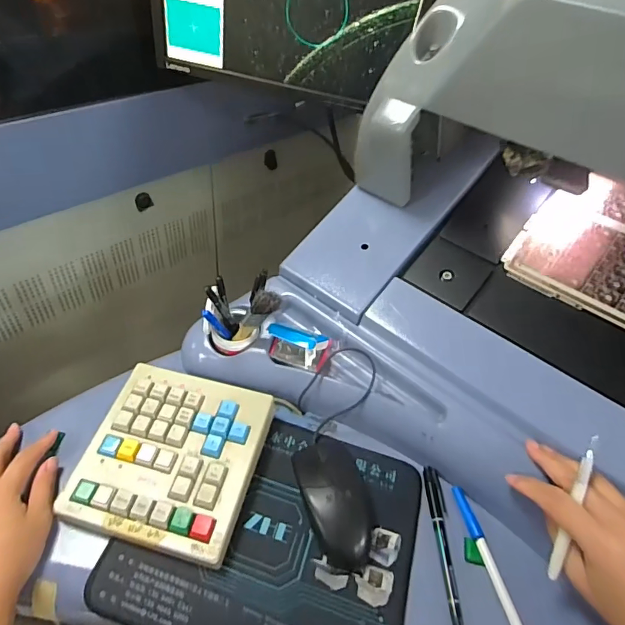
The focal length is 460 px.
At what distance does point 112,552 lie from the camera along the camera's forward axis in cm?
41.1

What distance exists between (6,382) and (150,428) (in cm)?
57.2

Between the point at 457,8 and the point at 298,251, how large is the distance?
0.31m

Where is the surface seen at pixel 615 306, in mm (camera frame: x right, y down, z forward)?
(312, -8, 479)

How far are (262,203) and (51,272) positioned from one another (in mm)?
506

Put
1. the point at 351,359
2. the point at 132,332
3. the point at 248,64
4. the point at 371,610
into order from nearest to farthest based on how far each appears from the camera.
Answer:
the point at 371,610 → the point at 351,359 → the point at 248,64 → the point at 132,332

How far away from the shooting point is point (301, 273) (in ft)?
1.84

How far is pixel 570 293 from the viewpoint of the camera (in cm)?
48.8

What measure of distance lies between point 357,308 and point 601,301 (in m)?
0.25

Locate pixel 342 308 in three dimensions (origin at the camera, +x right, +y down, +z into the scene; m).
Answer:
(0.034, -0.006, 0.531)

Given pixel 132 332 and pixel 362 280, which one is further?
pixel 132 332

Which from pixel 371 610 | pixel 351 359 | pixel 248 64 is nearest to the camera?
pixel 371 610

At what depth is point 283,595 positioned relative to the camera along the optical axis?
397 mm

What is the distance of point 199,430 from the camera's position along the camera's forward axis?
459 mm

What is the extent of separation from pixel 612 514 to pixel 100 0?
1899 mm

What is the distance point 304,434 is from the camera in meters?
0.50

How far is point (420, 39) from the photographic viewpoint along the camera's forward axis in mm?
467

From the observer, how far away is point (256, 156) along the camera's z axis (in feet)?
3.39

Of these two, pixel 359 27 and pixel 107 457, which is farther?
pixel 359 27

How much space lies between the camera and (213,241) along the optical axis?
3.540 feet

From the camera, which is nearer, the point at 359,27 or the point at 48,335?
the point at 359,27

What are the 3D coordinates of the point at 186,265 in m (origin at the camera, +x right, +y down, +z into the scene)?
(-0.299, -0.113, 1.066)

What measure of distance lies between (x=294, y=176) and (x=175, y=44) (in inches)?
22.72
